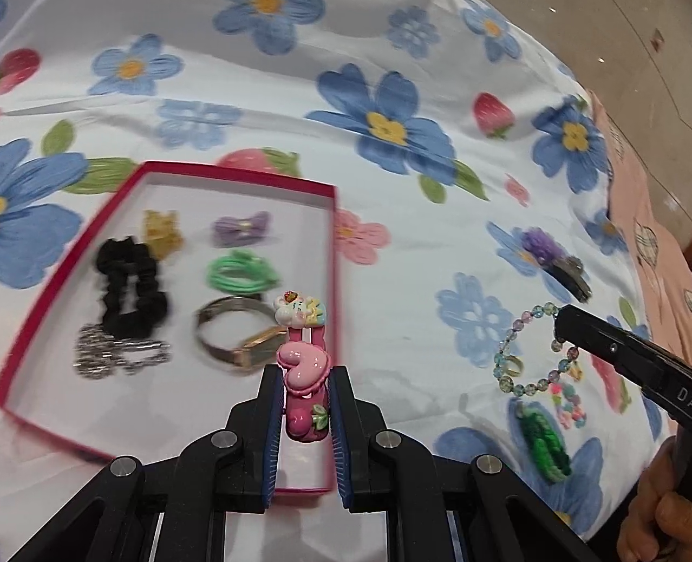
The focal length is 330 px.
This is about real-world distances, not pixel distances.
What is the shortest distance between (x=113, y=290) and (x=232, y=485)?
0.631ft

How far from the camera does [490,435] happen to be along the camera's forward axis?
0.701 feet

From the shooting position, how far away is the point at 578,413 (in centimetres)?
27.6

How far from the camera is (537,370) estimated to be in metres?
0.30

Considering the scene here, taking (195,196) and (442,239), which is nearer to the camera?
(195,196)

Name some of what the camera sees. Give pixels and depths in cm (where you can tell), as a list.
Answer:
- green hair tie [241, 273]
- black scrunchie [129, 281]: 20.8 cm
- watch [233, 339]
- red-rimmed tray [328, 254]
- pink heart hair clip [302, 370]: 11.5 cm
- purple bow [241, 227]: 27.2 cm

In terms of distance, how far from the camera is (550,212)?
654 mm

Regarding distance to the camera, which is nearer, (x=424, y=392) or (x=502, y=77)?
(x=424, y=392)

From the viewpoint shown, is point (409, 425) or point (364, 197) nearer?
point (409, 425)

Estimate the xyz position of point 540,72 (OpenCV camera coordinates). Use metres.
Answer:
(0.487, -0.498, 0.590)

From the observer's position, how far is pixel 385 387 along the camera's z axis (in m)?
0.23

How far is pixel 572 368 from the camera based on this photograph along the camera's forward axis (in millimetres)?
322

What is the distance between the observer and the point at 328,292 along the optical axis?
0.27m

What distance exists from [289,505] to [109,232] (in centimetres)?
26.3

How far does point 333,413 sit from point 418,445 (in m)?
0.03

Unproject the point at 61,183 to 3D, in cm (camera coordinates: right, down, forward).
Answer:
(-28.9, -10.6, 24.2)

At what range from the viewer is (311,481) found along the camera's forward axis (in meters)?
0.17

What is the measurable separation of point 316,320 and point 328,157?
334 mm
